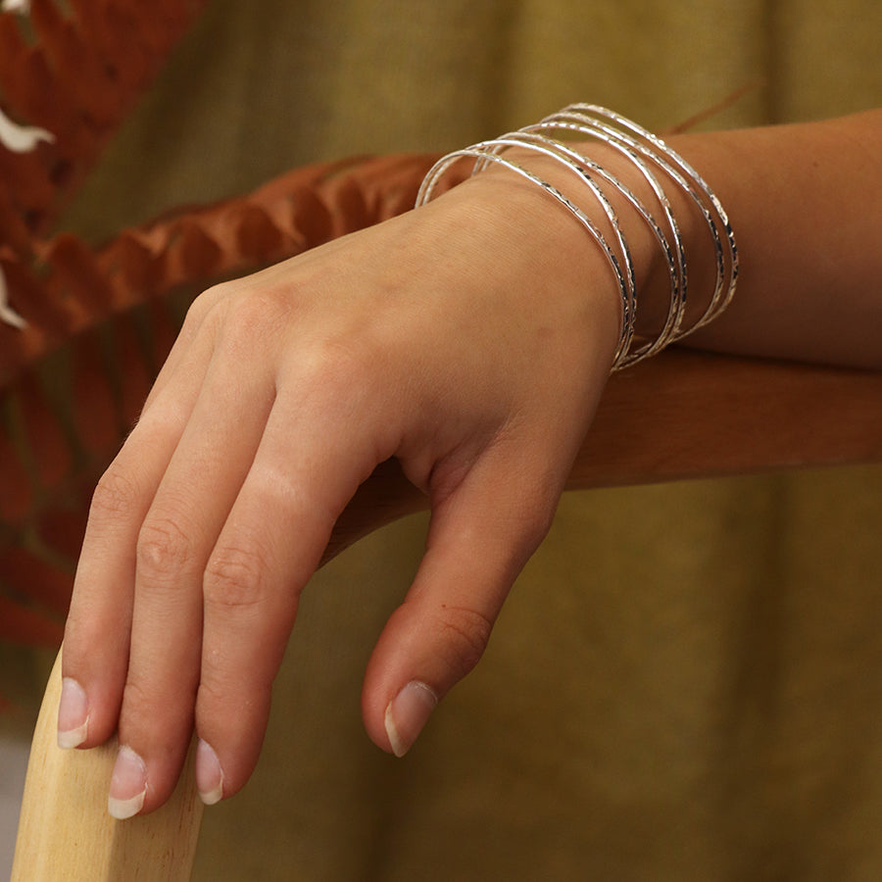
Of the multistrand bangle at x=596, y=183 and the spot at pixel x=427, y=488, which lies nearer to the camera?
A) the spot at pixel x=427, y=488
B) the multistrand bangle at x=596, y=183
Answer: A
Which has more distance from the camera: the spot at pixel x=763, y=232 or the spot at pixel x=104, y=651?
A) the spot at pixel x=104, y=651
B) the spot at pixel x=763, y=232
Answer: B
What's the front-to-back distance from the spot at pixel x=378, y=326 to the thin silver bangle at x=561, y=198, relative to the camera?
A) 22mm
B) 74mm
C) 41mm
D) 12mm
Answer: C
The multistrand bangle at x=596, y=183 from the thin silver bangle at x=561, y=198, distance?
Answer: 13mm
